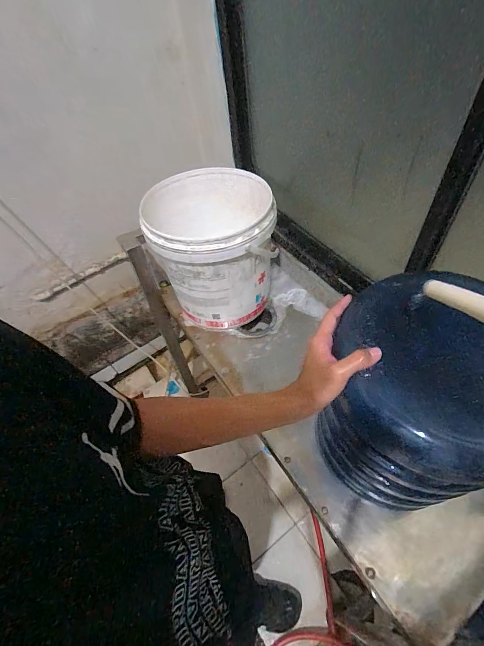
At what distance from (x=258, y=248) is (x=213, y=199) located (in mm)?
236

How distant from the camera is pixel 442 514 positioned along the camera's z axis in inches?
23.86

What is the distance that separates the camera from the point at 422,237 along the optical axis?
0.645 metres

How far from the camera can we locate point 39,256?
1150 mm

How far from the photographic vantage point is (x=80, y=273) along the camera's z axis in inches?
48.99

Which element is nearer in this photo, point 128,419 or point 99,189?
point 128,419

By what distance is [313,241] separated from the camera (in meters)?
1.010

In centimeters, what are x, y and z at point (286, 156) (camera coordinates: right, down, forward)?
(12.7, -46.1, 88.7)

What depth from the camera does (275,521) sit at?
1.218m

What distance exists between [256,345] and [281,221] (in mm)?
450

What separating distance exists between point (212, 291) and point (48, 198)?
652 mm

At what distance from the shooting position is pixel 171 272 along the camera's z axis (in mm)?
767

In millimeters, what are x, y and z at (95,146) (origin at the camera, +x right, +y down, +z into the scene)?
(-415, -509, 961)

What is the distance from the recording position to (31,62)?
2.588 ft

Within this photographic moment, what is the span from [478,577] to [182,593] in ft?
1.763

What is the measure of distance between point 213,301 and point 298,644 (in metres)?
1.119

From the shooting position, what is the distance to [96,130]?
92.6 cm

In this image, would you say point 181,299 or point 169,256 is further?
point 181,299

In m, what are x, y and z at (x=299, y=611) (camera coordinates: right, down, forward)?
(0.197, 0.962, 1.052)

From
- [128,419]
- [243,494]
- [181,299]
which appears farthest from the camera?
[243,494]

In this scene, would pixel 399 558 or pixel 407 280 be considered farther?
pixel 399 558

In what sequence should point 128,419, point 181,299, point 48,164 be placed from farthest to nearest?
1. point 48,164
2. point 181,299
3. point 128,419

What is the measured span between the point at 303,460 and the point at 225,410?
1.192 feet
